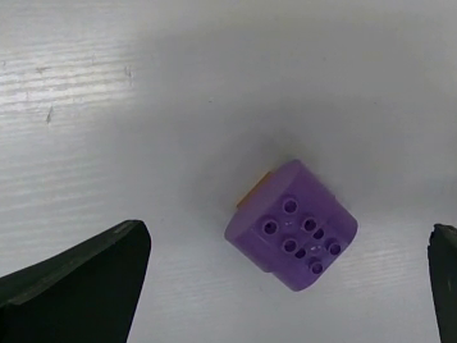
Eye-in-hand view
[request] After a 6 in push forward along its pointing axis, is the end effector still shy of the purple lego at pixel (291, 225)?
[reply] no
